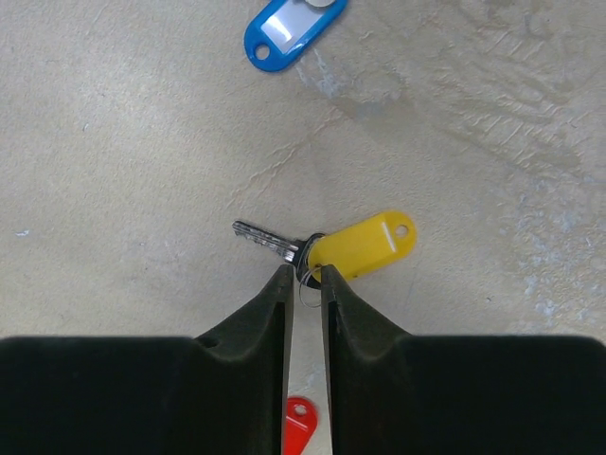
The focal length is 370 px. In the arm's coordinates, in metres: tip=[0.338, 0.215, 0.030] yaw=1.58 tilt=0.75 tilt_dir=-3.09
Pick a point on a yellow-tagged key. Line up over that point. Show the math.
Yellow-tagged key: pixel (365, 245)
Spot straight below the gripper: (308, 262)
Gap right in the picture ~ 0.025 m
Gap up in the picture ~ 0.008 m
Picture right, in the arm's axes = (cos(yaw), sin(yaw)) = (cos(1.58), sin(1.58)) = (-0.009, 1.000)
Picture up, in the arm's axes = (-sin(yaw), cos(yaw)) = (-1.000, -0.009)
Move = gap right * picture right + gap up * picture up = 0.025 * (-0.009, 1.000) + 0.008 * (-1.000, -0.009) = (-0.008, 0.025) m
Goal = tip + move = (0.338, 0.215) + (-0.008, 0.025) = (0.330, 0.240) m
Distance to move = sqrt((-0.008)**2 + 0.025**2) = 0.026 m
Lined up before moving (within 0.02 m)? 0.026 >= 0.02, so no
